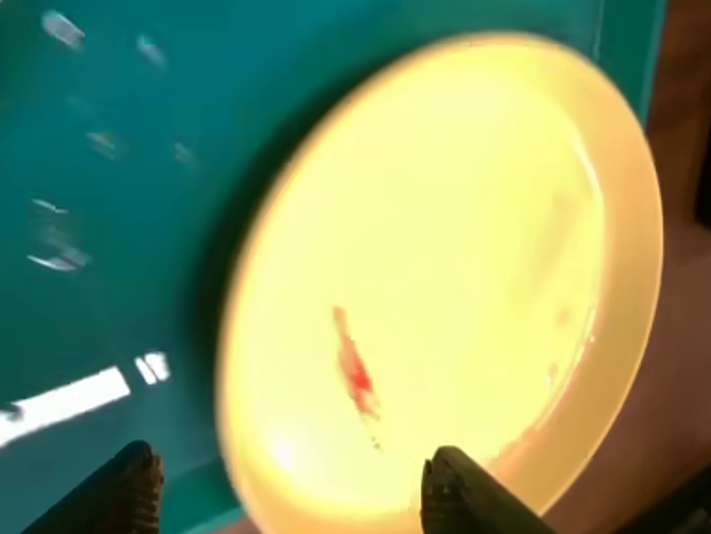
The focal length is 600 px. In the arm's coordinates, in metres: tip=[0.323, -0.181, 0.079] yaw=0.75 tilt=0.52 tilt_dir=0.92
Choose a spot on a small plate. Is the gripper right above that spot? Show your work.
Small plate: at (442, 303)
Where the gripper would land: (141, 285)
Error right in the picture: about 0.103 m
Error up in the picture: about -0.024 m
Picture right, in the arm's axes = (cos(yaw), sin(yaw)) = (cos(0.75), sin(0.75)) = (0.732, 0.682)
Picture up, in the arm's axes = (-sin(yaw), cos(yaw)) = (-0.682, 0.732)
Move = error right * picture right + error up * picture up = 0.103 * (0.732, 0.682) + (-0.024) * (-0.682, 0.732) = (0.092, 0.053) m
Goal = tip + move = (0.323, -0.181) + (0.092, 0.053) = (0.415, -0.128) m
Length of the move = sqrt(0.092^2 + 0.053^2) = 0.106 m
Lined up (within 0.02 m)? 0.106 >= 0.02, so no
